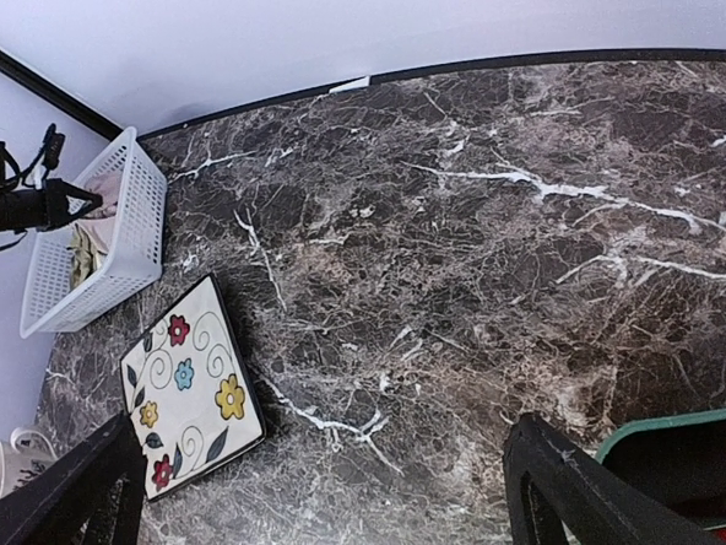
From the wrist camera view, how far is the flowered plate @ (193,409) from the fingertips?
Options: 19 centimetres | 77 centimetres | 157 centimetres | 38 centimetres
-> 38 centimetres
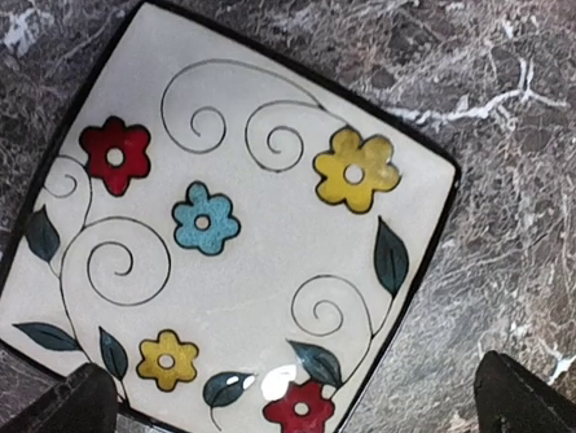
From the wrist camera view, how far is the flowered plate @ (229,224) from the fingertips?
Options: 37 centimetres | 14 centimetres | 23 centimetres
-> 14 centimetres
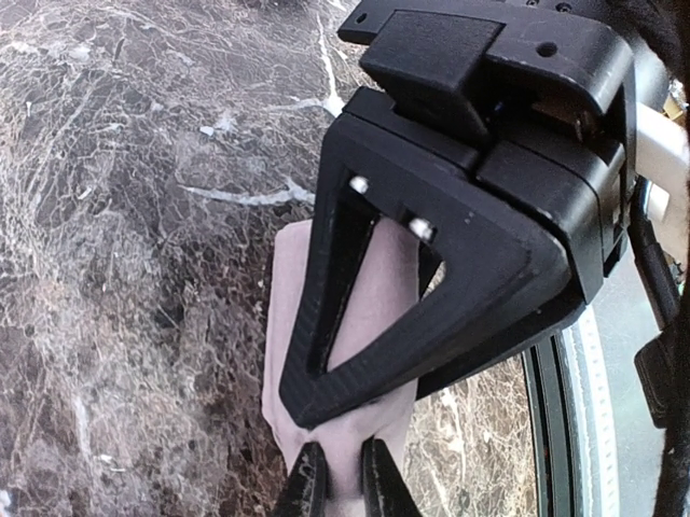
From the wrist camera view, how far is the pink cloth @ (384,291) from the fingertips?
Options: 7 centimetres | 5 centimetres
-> 5 centimetres
